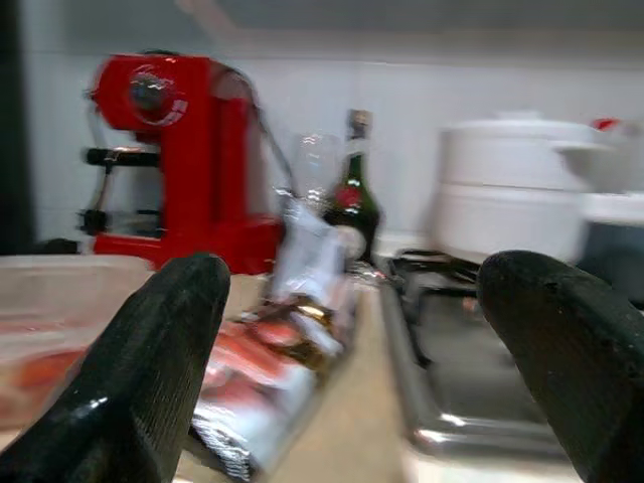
Prompt: How much greater is the camera distance to the spot at x=390, y=351 than to the spot at x=74, y=336 in inches?
Response: by 4.7 inches

Prompt: How much greater is the camera distance to the spot at x=367, y=260 than to the bag at pixel x=267, y=387 in inches?
Response: by 15.7 inches

Prompt: How much greater is the camera distance to the spot at x=46, y=83 than to the spot at x=622, y=139 in inches?
Response: by 10.5 inches

Prompt: How far back from the lens is the spot at x=279, y=283 in inches?
Response: 12.2 inches from the camera.

Prompt: The spot at x=390, y=351 and the bag at pixel x=267, y=387: distance in inches?
Response: They're about 5.7 inches apart.

Prompt: please estimate depth for the spot at x=272, y=134
In inches, please.
Response: Looks like 27.4 inches.

